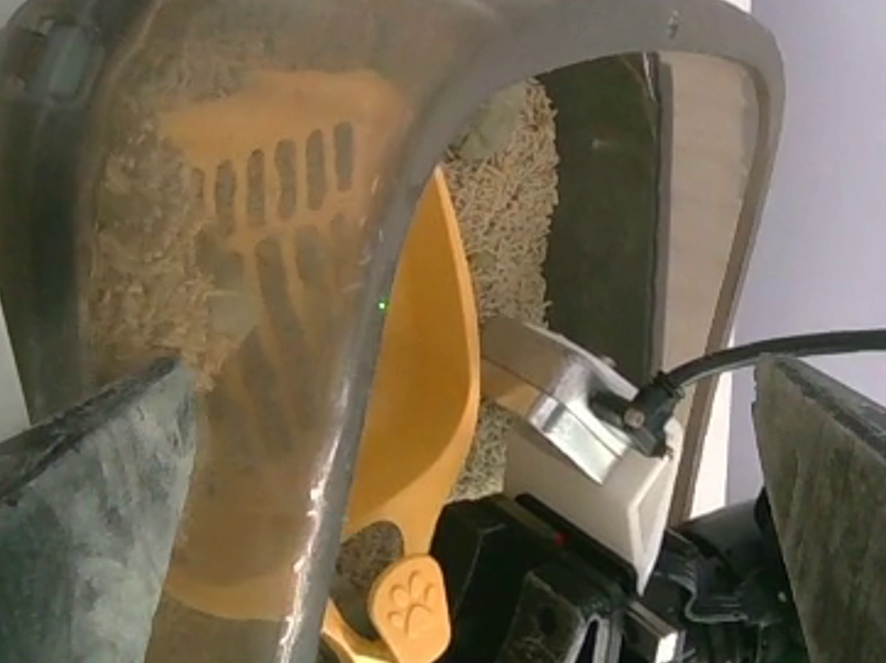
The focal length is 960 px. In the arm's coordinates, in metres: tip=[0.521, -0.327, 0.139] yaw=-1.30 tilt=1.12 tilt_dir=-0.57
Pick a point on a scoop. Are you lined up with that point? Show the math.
Scoop: at (407, 409)
Where the gripper would land, going straight down: (13, 278)
Gap right in the image ≈ 0.068 m
Gap up in the image ≈ -0.043 m
Image right, in the arm's axes = (cos(yaw), sin(yaw)) = (cos(-1.30), sin(-1.30)) = (0.267, -0.964)
Image up, in the arm's axes = (-sin(yaw), cos(yaw)) = (0.964, 0.267)
Move = gap right * image right + gap up * image up = 0.068 * (0.267, -0.964) + (-0.043) * (0.964, 0.267) = (-0.023, -0.077) m
Target = tip + move = (0.521, -0.327) + (-0.023, -0.077) = (0.498, -0.404) m
Length of the move = sqrt((-0.023)^2 + (-0.077)^2) = 0.080 m
Lined up (within 0.02 m)? 0.080 >= 0.02, so no
